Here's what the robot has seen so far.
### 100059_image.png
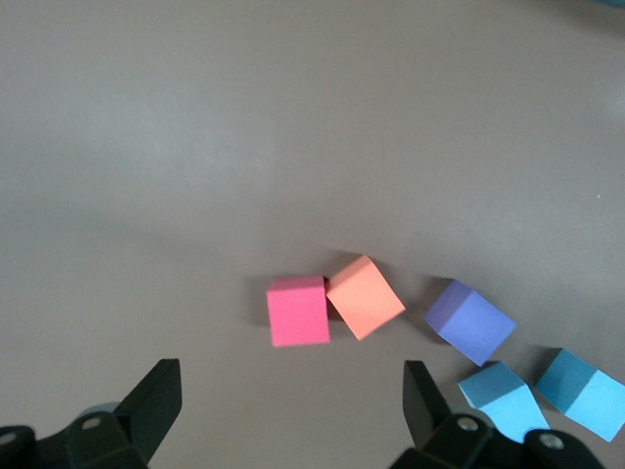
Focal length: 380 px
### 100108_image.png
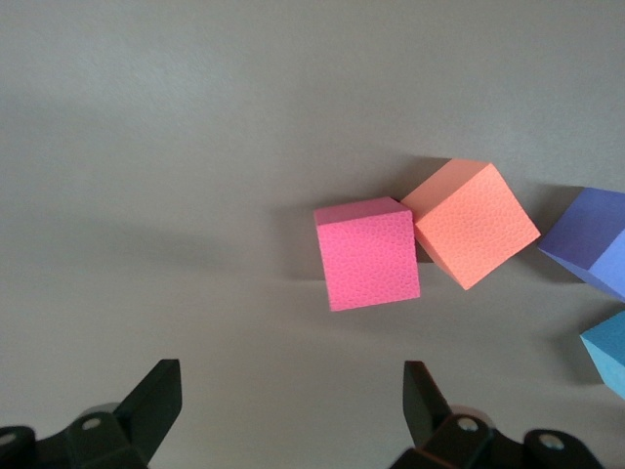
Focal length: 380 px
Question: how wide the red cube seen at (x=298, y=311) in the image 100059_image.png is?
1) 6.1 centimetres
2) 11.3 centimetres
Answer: 1

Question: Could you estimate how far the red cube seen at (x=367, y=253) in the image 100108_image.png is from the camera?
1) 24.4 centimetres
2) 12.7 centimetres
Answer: 1

